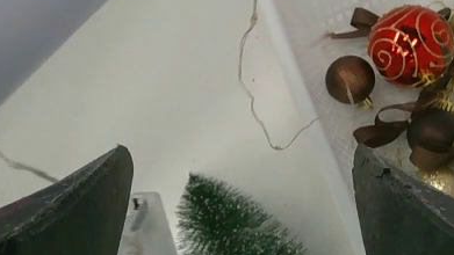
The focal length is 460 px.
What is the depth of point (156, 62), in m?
0.57
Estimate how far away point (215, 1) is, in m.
0.59
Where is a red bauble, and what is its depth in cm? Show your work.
Position in the image: (412, 44)
Opposite edges: (374, 64), (449, 26)
Size in pixels = sqrt((449 - 374)^2 + (64 - 26)^2) = 84 px
True size: about 7.1 cm
Depth = focal length * true size / size in pixels = 460 * 7.1 / 84 = 38.9 cm
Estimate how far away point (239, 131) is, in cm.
48.5
